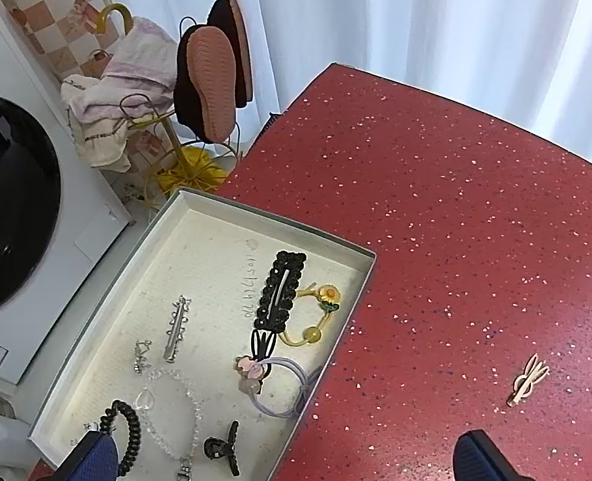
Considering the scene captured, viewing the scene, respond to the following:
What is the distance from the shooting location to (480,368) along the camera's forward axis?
30.2 centimetres

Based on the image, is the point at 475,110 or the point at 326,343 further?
the point at 475,110

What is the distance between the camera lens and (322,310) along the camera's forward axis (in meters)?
0.341

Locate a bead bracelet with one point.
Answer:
(175, 398)

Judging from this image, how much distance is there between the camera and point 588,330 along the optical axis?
30.8cm

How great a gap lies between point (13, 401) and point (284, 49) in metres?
1.115

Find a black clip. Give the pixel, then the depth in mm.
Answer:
[279, 288], 345 mm

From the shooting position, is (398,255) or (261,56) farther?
(261,56)

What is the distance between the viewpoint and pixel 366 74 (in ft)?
1.771

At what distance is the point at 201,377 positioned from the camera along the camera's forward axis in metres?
0.315

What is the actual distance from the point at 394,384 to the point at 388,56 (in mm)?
535

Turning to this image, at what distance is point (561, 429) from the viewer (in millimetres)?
262

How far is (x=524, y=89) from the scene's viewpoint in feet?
1.689

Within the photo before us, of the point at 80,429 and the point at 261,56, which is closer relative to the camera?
the point at 80,429

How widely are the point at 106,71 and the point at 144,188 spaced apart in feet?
1.755

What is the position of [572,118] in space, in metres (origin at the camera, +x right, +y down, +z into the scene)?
(0.416, -0.210, 0.488)

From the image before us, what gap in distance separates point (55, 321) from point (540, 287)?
1097 millimetres

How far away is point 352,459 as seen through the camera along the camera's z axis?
27.3 cm

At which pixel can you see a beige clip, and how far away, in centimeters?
[529,380], 28.8 centimeters

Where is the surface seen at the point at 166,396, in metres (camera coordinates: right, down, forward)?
(-0.110, 0.128, 0.308)
